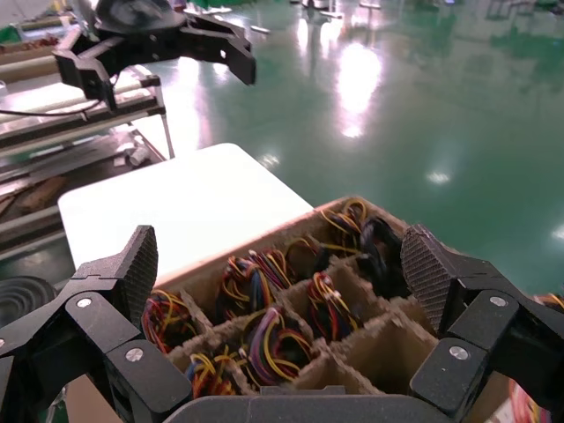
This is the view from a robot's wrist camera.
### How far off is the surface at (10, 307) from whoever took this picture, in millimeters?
approx. 962mm

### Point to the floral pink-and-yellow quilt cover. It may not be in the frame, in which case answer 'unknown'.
unknown

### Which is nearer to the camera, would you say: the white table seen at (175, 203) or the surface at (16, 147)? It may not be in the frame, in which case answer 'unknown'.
the white table seen at (175, 203)

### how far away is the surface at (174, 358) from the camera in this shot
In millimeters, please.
approx. 382mm

